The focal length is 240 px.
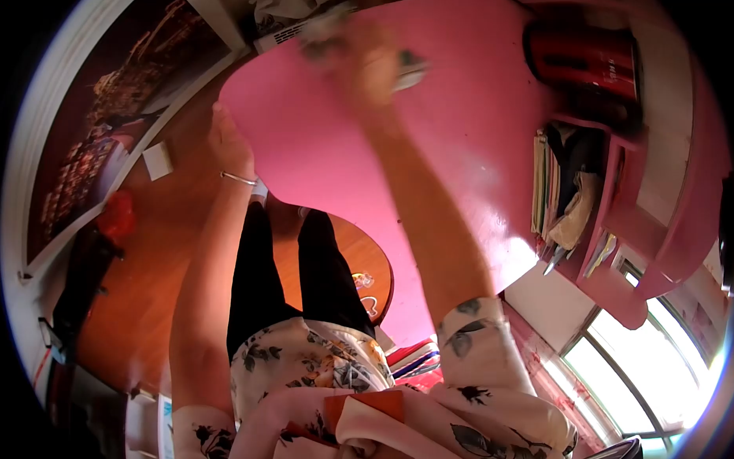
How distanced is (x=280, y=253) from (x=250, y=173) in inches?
34.48

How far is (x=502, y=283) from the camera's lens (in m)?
0.639

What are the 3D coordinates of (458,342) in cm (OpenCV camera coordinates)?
(8.6, 10.6, 20.0)

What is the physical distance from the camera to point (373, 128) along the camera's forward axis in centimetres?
26.2

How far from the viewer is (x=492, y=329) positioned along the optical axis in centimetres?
19.2

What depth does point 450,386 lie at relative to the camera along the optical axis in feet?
0.599

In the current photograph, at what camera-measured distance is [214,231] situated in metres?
0.248

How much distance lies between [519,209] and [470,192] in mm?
191

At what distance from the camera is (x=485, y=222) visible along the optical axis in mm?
489

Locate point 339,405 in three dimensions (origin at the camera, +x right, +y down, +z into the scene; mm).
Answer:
(-27, 168, 186)

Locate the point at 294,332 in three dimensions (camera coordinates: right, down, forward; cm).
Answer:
(-13.0, 18.3, 39.0)

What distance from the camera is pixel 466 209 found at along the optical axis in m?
0.451

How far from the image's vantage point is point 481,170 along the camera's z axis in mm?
412

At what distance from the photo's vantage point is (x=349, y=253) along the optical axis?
1343 millimetres

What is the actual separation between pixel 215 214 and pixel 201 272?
0.072 m
